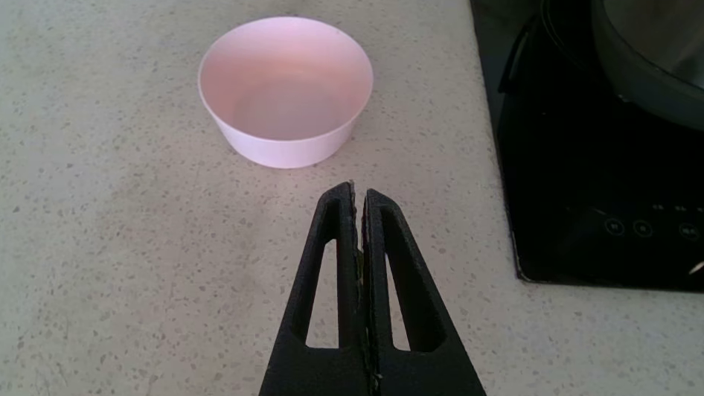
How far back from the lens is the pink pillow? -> This photo doesn't show any pink pillow.
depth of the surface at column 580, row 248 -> 33.3 cm.
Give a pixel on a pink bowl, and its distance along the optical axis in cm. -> column 285, row 89, 39.0 cm
